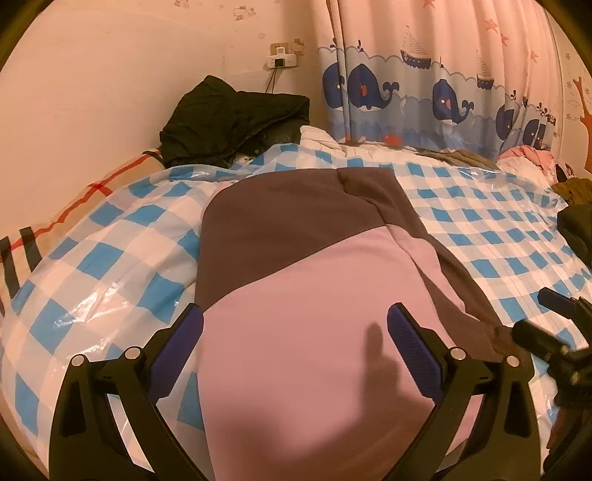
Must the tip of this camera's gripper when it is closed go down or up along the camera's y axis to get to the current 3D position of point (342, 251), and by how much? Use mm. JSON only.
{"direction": "up", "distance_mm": 28}

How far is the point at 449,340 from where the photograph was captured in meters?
0.11

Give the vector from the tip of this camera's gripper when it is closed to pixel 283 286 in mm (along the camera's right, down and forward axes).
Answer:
(-6, -5, 15)

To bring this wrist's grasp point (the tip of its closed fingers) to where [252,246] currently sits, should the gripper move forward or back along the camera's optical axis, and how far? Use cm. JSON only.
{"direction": "forward", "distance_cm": 4.7}

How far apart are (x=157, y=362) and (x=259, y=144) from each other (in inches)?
27.88

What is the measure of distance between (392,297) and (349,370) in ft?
0.18

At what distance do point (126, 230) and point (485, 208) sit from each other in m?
0.85

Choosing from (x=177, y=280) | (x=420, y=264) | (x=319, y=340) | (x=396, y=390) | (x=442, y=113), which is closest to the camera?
(x=396, y=390)

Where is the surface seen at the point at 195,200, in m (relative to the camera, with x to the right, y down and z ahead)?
(-0.171, -0.070, 0.366)

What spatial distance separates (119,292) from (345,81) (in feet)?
3.28

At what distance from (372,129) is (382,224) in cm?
95.3

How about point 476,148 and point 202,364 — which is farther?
point 476,148

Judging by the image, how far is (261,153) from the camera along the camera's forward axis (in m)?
0.68

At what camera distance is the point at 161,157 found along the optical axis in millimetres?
508

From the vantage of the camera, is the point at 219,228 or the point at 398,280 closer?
the point at 398,280

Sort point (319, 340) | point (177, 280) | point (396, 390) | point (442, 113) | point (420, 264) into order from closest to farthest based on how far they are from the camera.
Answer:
point (396, 390) < point (319, 340) < point (420, 264) < point (177, 280) < point (442, 113)

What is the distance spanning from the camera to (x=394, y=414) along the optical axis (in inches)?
3.18

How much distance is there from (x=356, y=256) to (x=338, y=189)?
0.264 feet

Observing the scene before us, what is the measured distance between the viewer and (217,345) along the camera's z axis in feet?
0.43

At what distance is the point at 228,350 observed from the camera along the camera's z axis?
5.02 inches

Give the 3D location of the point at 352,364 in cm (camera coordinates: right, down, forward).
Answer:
(3.1, 6.5, 10.3)

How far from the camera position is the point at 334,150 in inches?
28.57

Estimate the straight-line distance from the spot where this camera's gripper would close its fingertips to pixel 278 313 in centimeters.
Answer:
1.4

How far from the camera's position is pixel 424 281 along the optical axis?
0.14m

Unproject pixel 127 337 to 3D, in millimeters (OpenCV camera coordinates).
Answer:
(-170, 99, 171)

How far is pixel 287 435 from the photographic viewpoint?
8.4 centimetres

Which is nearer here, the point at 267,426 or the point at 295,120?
the point at 267,426
